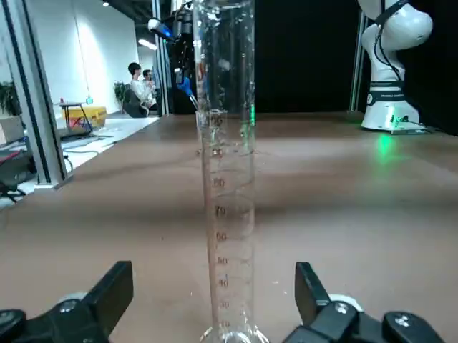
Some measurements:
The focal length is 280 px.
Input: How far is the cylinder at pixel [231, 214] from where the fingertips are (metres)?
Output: 0.030
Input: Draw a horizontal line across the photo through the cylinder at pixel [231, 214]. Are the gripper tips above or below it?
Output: below
